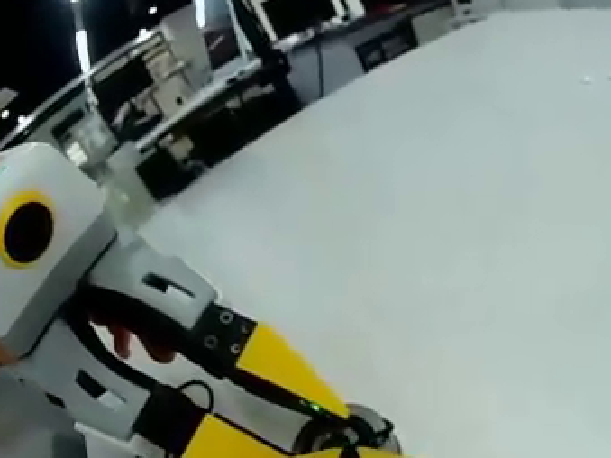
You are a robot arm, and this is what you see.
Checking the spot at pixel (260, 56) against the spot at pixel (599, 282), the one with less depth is the spot at pixel (599, 282).
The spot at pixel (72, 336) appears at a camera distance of 13.2 cm.
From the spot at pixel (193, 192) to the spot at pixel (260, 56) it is 28.5 cm.
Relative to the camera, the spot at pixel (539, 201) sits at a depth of 20.7 cm.
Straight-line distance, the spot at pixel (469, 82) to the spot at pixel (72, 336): 49.9 cm.
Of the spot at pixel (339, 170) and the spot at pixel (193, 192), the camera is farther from the spot at pixel (193, 192).
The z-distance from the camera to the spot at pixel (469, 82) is 44.3 cm.
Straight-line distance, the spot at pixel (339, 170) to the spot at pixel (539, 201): 20.4 cm.
